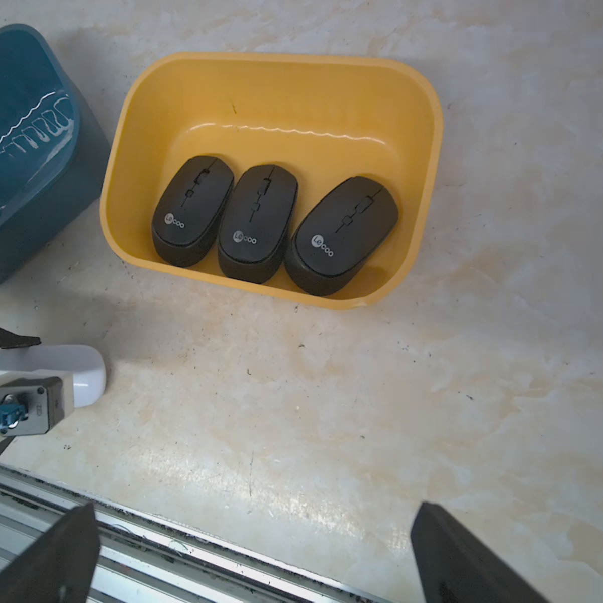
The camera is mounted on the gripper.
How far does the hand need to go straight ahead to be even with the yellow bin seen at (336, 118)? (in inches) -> About 10.2 in.
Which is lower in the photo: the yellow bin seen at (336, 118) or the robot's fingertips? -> The robot's fingertips.
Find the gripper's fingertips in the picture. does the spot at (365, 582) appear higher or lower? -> Lower.
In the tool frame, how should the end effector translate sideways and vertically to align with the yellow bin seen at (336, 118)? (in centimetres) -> 6.3 cm right, 9.9 cm up.
